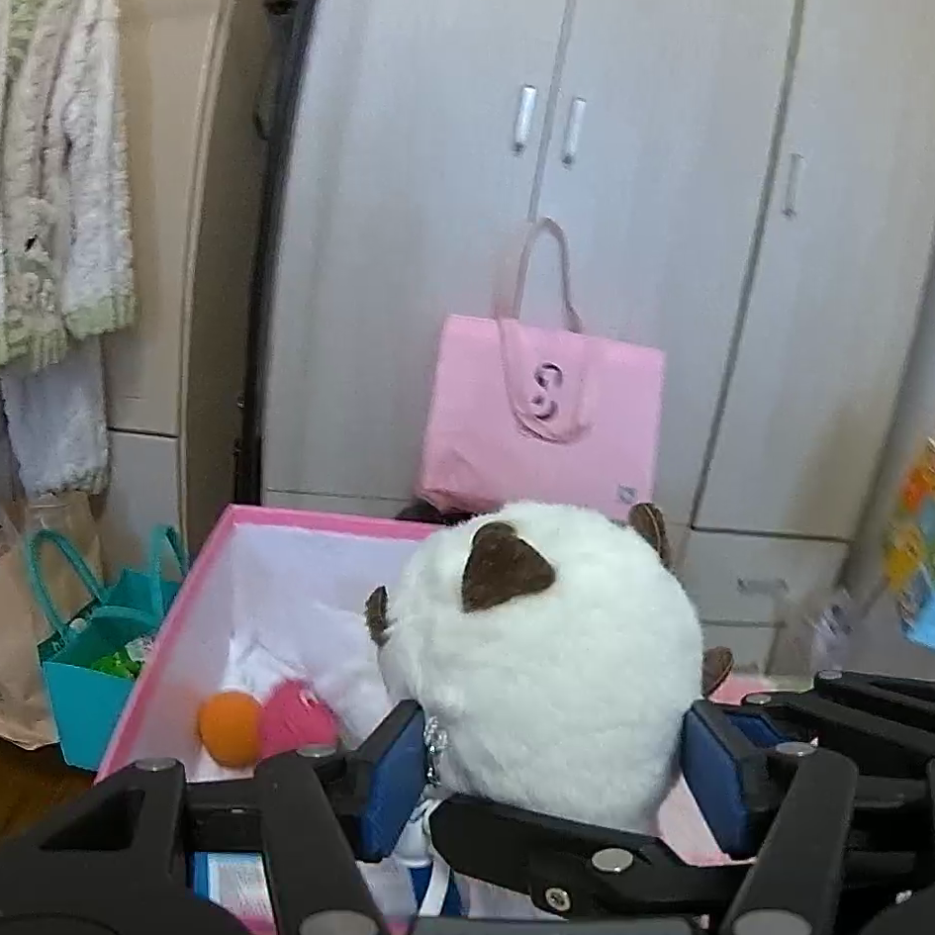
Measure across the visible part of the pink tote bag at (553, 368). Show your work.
Actual span ≈ 31.2 cm
Opposite edges: (437, 357), (662, 380)
Span in the image = sqrt((662 - 437)^2 + (380 - 357)^2) = 226 px
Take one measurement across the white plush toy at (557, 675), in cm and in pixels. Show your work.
Actual span ≈ 5.8 cm
Opposite edges: (442, 733), (692, 607)
Span in the image = sqrt((692 - 442)^2 + (733 - 607)^2) = 280 px
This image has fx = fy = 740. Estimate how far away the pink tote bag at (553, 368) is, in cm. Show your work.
Distance from the camera = focal length * actual span / span in the image = 740 * 31.2 / 226 = 102.2 cm
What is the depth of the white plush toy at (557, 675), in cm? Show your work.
Distance from the camera = focal length * actual span / span in the image = 740 * 5.8 / 280 = 15.3 cm
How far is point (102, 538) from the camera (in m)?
1.16
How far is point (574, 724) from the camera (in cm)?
14.1
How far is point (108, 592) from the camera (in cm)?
99.2
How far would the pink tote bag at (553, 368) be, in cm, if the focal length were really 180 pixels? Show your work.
Distance from the camera = focal length * actual span / span in the image = 180 * 31.2 / 226 = 24.8 cm
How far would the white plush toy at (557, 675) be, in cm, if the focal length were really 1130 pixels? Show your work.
Distance from the camera = focal length * actual span / span in the image = 1130 * 5.8 / 280 = 23.4 cm
